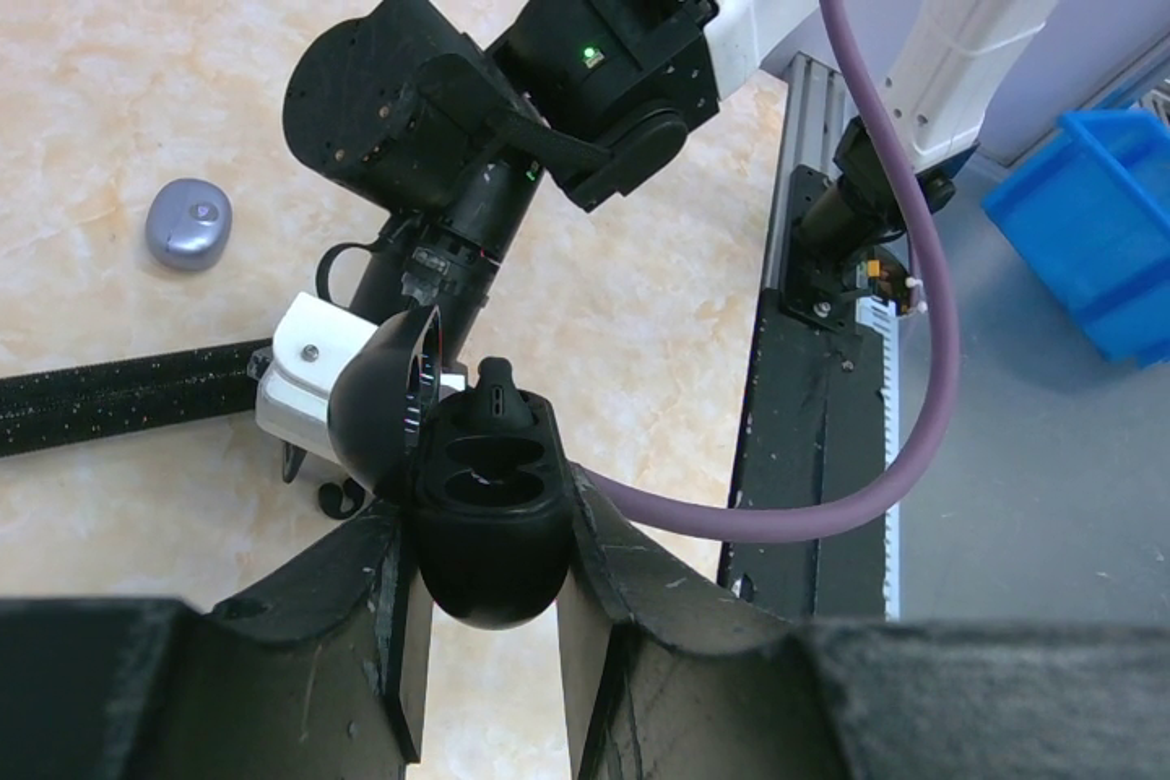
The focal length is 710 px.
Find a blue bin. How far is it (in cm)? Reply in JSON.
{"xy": [1076, 207], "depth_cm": 67.3}
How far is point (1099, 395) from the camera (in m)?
0.654
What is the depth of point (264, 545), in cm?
37.7
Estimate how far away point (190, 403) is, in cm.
36.6
